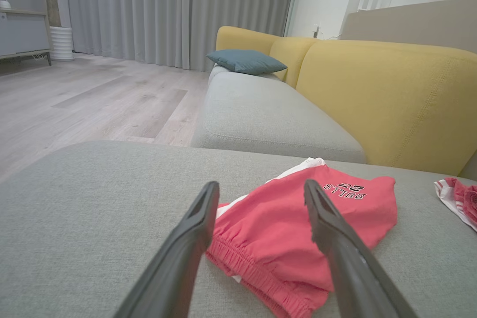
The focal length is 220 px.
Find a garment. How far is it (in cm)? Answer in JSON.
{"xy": [263, 250], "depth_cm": 18.7}
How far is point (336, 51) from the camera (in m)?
1.08
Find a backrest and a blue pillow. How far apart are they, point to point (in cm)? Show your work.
Backrest: pixel (414, 96), depth ~ 60.9 cm
Blue pillow: pixel (251, 62), depth ~ 158.1 cm
Difference in the image plane ~ 76.5 cm
Depth difference = 158.1 - 60.9 = 97.2 cm
Distance = sqrt(difference in the image plane**2 + depth difference**2) = sqrt(76.5**2 + 97.2**2) = 123.7 cm
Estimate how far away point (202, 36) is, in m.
3.19
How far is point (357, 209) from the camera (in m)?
0.27
